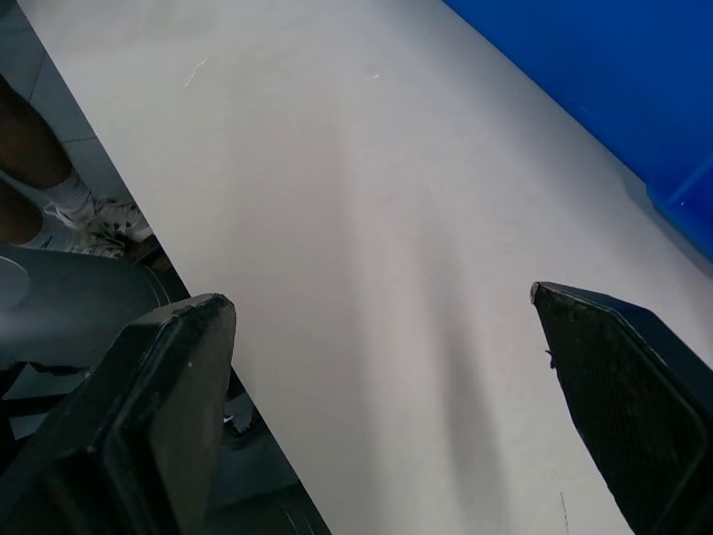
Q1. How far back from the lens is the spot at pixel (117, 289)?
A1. ~316 mm

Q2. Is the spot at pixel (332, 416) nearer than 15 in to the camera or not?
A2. yes

